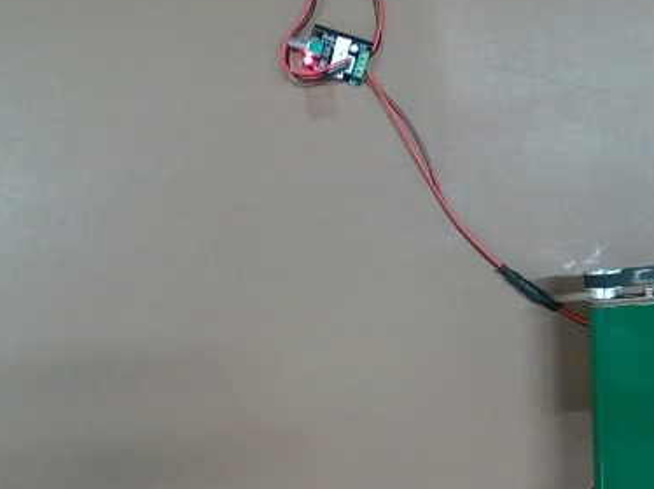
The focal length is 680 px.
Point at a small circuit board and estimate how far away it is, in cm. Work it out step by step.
Position in the image: (333, 48)
Edge pixels: (306, 44), (365, 64)
Size in pixels = sqrt((365 - 306)^2 + (64 - 44)^2) = 62 px
Actual size: about 4.9 cm
Depth = focal length * actual size / size in pixels = 680 * 4.9 / 62 = 53.7 cm
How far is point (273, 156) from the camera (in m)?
0.550
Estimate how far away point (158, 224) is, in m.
0.558
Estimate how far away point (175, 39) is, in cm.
53.7
